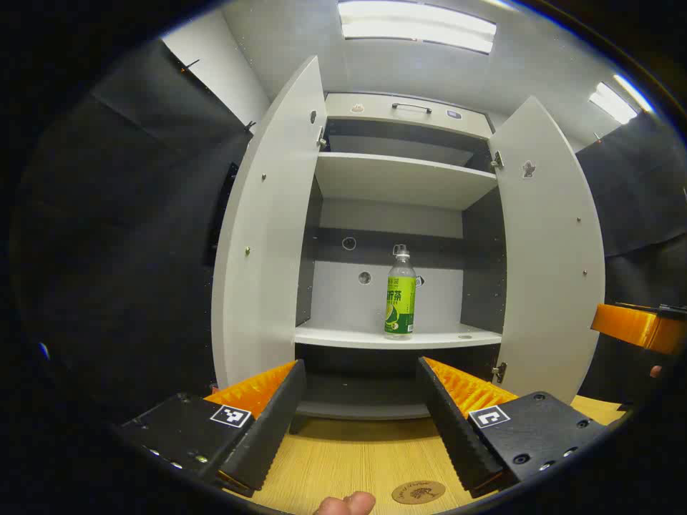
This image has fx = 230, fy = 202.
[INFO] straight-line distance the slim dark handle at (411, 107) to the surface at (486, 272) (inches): 21.5
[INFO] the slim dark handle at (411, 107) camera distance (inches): 19.1
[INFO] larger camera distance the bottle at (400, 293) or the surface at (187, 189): surface at (187, 189)
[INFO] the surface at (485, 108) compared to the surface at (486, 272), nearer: surface at (486, 272)
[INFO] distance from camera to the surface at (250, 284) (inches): 8.5
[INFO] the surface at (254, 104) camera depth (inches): 58.5
